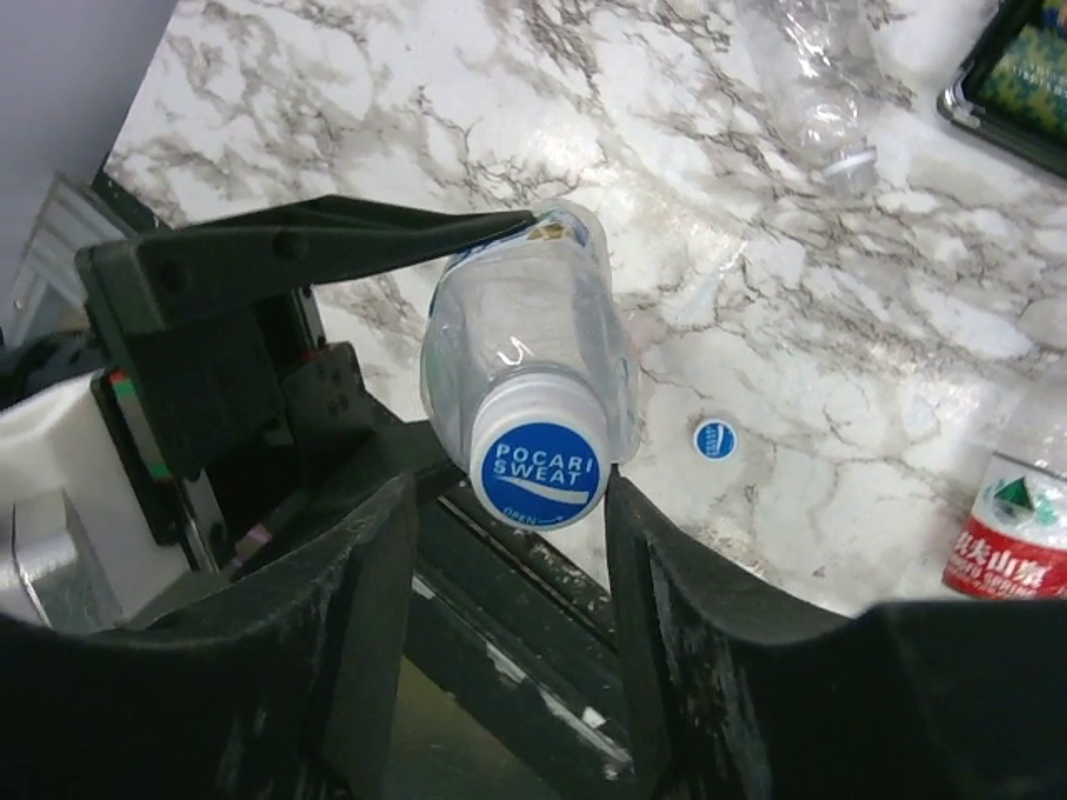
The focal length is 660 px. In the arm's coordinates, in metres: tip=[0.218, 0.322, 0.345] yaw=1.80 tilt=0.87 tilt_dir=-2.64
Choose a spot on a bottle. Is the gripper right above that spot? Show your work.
Bottle: pixel (527, 357)
Going straight down, the gripper lands at: (511, 490)
Error right in the image ≈ 0.000 m
Error up in the image ≈ 0.030 m
Image right, in the arm's axes = (cos(yaw), sin(yaw)) = (cos(1.80), sin(1.80)) = (-0.227, 0.974)
Image up, in the arm's axes = (-sin(yaw), cos(yaw)) = (-0.974, -0.227)
Move = error right * image right + error up * image up = 0.000 * (-0.227, 0.974) + 0.030 * (-0.974, -0.227) = (-0.029, -0.007) m
Target = tip + move = (0.218, 0.322) + (-0.029, -0.007) = (0.189, 0.315) m
Length of the move = sqrt((-0.029)^2 + (-0.007)^2) = 0.030 m
Lined up (within 0.02 m)? 0.030 >= 0.02, so no
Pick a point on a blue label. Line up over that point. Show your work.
Blue label: pixel (539, 470)
Going straight down, the gripper lands at: (511, 490)
Error right in the image ≈ 0.010 m
Error up in the image ≈ 0.006 m
Image right, in the arm's axes = (cos(yaw), sin(yaw)) = (cos(1.80), sin(1.80)) = (-0.227, 0.974)
Image up, in the arm's axes = (-sin(yaw), cos(yaw)) = (-0.974, -0.227)
Move = error right * image right + error up * image up = 0.010 * (-0.227, 0.974) + 0.006 * (-0.974, -0.227) = (-0.008, 0.008) m
Target = tip + move = (0.218, 0.322) + (-0.008, 0.008) = (0.210, 0.330) m
Length of the move = sqrt((-0.008)^2 + 0.008^2) = 0.011 m
Lined up before moving (within 0.02 m)? 0.011 < 0.02, so yes
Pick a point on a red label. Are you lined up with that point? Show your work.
Red label: pixel (991, 565)
Going straight down, the gripper lands at: (511, 490)
Error right in the image ≈ 0.182 m
Error up in the image ≈ -0.083 m
Image right, in the arm's axes = (cos(yaw), sin(yaw)) = (cos(1.80), sin(1.80)) = (-0.227, 0.974)
Image up, in the arm's axes = (-sin(yaw), cos(yaw)) = (-0.974, -0.227)
Move = error right * image right + error up * image up = 0.182 * (-0.227, 0.974) + (-0.083) * (-0.974, -0.227) = (0.040, 0.196) m
Target = tip + move = (0.218, 0.322) + (0.040, 0.196) = (0.258, 0.518) m
Length of the move = sqrt(0.040^2 + 0.196^2) = 0.200 m
Lined up (within 0.02 m)? 0.200 >= 0.02, so no
